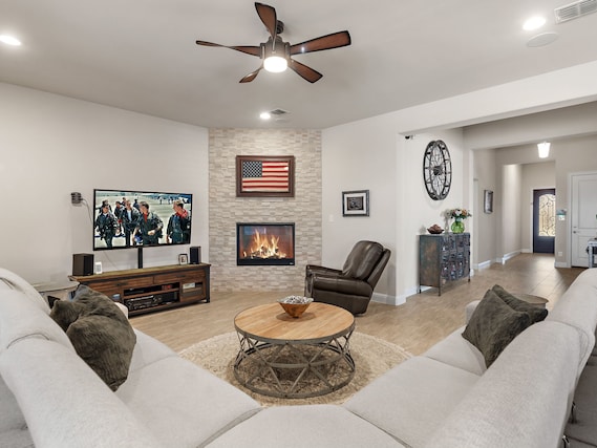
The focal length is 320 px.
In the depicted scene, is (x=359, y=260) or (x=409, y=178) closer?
(x=359, y=260)

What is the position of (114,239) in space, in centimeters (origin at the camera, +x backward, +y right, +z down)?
(-409, -231, 20)

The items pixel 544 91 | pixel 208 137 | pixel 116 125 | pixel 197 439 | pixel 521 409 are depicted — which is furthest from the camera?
pixel 208 137

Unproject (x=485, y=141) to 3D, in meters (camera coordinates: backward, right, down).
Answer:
(-6.10, 3.55, -1.57)

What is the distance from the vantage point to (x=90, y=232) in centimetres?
416

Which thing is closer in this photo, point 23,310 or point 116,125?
point 23,310

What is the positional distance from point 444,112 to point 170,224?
3928mm

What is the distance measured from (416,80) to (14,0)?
3.42 m

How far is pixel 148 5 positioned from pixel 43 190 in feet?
8.95

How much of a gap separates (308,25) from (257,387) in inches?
107

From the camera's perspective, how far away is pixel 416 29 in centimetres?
254

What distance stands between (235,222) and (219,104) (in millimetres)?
1943

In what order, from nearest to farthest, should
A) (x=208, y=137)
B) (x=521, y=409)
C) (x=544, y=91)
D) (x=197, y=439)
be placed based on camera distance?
(x=521, y=409)
(x=197, y=439)
(x=544, y=91)
(x=208, y=137)

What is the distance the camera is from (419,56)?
295 centimetres

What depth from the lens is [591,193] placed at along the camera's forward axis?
6.96 m

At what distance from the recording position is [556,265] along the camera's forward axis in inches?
291

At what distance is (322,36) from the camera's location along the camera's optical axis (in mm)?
2508

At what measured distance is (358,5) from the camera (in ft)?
7.37

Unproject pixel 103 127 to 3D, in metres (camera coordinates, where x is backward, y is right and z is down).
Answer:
(-4.25, -2.54, -1.26)

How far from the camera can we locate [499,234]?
8.41 m

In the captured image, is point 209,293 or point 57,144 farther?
point 209,293

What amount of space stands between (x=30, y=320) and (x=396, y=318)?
357 cm

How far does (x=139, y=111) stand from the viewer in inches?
177
